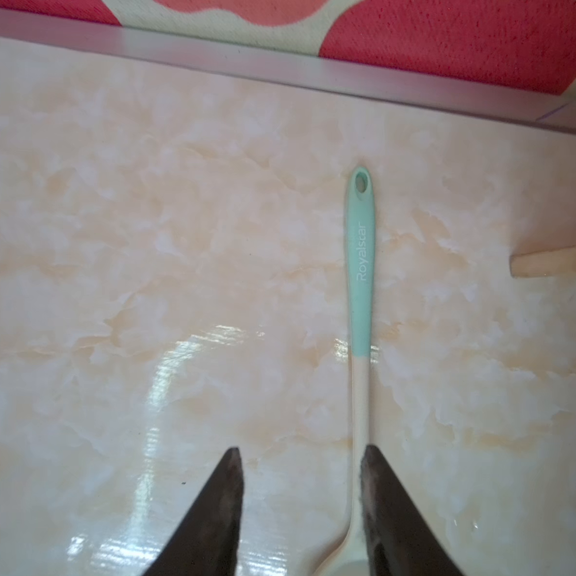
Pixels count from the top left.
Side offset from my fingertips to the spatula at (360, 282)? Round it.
For the spatula at (360, 282): 4 centimetres right.
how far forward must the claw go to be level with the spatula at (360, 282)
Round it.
I'd say 13 centimetres.
